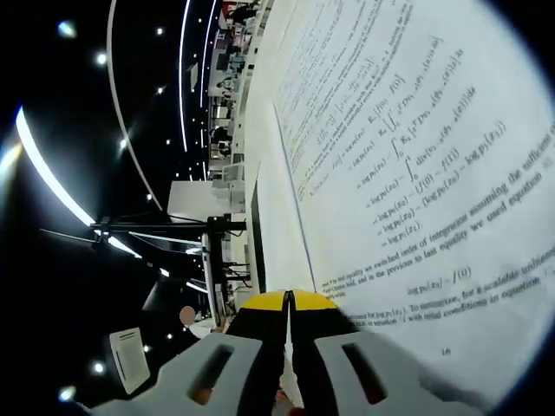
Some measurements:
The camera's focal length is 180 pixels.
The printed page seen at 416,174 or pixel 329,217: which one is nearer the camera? the printed page seen at 416,174
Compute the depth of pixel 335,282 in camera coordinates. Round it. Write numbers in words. eight centimetres
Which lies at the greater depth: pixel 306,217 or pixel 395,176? pixel 306,217
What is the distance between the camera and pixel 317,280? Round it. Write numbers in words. ten centimetres
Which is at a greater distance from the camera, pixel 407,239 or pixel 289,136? pixel 289,136
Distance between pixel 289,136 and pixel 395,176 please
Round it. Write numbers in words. twelve centimetres
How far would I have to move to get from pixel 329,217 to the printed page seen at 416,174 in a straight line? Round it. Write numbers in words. five centimetres
